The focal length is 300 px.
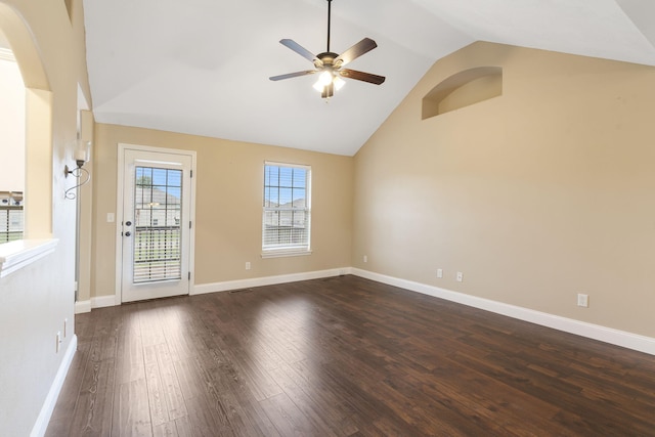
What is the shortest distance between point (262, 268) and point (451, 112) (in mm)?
3986

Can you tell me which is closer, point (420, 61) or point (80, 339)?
point (80, 339)

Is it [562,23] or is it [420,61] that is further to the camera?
[420,61]

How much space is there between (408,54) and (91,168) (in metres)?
4.64

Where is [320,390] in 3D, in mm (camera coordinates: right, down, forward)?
(-49, 1275, 2229)

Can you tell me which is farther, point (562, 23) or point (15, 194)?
point (15, 194)

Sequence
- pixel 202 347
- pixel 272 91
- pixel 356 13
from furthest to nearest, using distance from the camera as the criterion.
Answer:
pixel 272 91 > pixel 356 13 > pixel 202 347

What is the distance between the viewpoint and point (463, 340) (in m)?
3.15

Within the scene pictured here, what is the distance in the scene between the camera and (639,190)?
9.66ft

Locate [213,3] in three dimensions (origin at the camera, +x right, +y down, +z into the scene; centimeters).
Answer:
(-114, -215, 301)

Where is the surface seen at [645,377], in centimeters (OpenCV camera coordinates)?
(261, 130, 246)

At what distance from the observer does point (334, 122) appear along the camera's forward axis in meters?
5.27

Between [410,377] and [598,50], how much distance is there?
349 cm

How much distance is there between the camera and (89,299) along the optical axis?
3.88 m

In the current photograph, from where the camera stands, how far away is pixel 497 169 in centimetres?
399

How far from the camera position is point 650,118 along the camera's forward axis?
2.88 m

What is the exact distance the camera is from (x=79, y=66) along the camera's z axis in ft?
9.41

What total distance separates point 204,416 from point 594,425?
8.14 feet

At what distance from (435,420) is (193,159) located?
4.45 meters

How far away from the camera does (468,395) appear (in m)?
2.19

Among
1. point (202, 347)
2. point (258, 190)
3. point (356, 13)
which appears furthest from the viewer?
point (258, 190)

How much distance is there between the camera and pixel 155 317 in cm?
368

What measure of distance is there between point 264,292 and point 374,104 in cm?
364
